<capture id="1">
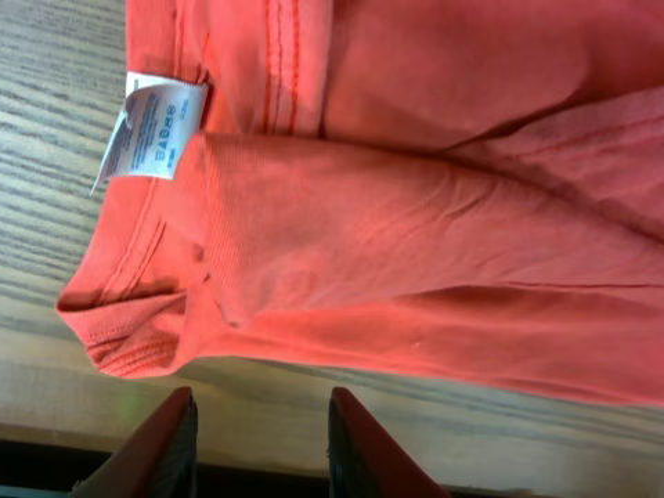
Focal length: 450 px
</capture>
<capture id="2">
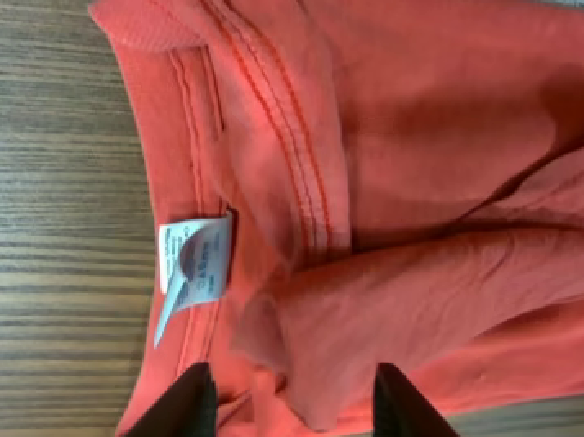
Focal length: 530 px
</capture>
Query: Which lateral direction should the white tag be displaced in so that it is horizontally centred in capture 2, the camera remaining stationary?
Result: right
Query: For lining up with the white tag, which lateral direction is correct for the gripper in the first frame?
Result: left
